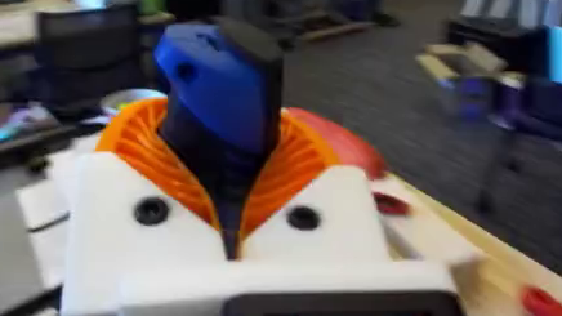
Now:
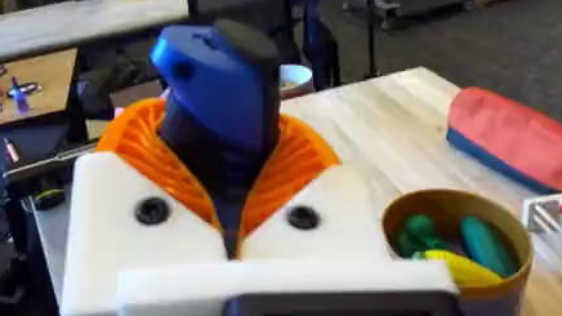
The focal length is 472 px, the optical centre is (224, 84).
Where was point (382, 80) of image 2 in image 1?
hidden
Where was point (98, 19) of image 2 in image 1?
out of view
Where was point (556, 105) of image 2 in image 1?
[359, 127]
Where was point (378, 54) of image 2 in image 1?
hidden
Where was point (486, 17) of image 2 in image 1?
[307, 53]
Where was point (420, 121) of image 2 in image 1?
hidden
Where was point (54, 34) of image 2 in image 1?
out of view
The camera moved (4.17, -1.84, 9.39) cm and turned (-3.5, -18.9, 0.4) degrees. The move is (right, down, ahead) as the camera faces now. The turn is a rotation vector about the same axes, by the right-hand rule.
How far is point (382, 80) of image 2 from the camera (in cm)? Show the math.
Same point in image 1: hidden, so can't triangulate
Estimated depth ≈ 103.5 cm
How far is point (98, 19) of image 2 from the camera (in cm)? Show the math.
Same point in image 1: out of view, so can't triangulate
Estimated depth ≈ 242.3 cm
